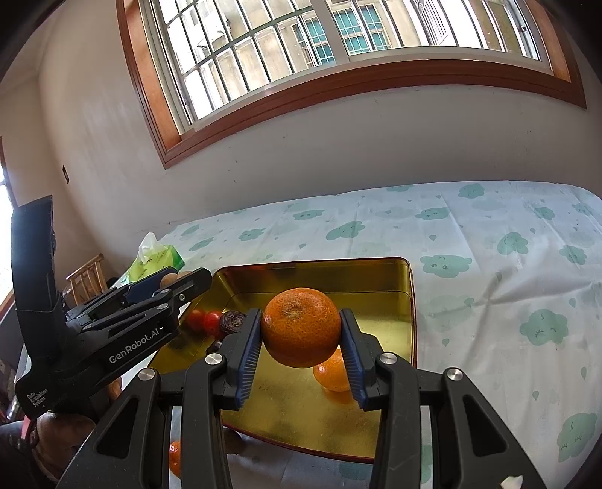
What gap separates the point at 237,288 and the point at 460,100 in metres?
0.624

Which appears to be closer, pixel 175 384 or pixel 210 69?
pixel 175 384

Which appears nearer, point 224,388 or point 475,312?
point 224,388

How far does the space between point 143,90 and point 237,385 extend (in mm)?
1068

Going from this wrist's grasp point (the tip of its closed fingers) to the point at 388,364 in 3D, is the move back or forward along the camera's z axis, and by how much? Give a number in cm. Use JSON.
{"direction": "back", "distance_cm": 5.6}

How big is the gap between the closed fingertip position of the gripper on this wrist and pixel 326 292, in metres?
0.141

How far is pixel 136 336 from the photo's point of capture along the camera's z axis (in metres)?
0.091

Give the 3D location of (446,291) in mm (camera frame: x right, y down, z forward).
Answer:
(156, 38, 211)

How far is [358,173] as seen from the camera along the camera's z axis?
578 mm

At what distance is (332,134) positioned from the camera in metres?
0.540

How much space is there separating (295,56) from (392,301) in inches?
33.00

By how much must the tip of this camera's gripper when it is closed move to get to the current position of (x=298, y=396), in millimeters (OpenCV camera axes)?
(-2, 86, 46)

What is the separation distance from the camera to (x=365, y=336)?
94mm

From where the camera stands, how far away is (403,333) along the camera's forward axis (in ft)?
0.634

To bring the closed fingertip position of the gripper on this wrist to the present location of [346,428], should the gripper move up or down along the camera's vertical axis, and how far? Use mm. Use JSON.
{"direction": "down", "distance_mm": 96}

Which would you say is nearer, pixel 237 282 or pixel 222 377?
pixel 222 377

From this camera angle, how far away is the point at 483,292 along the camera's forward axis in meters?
0.182

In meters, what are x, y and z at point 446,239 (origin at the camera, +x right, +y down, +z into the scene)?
(0.205, -0.024, 0.277)

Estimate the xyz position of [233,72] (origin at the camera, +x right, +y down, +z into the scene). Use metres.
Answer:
(-0.267, -0.738, 0.683)

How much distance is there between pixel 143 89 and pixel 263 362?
1044 mm

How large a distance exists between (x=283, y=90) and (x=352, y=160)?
266 millimetres

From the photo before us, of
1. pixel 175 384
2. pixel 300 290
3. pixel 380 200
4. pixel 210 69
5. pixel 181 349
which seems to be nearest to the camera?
pixel 175 384

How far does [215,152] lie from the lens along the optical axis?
694 millimetres

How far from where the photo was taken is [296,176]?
0.653 metres

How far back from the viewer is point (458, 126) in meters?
0.395

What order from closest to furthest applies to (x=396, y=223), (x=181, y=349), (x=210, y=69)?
(x=181, y=349) < (x=396, y=223) < (x=210, y=69)

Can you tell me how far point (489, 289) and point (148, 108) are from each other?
111.9 centimetres
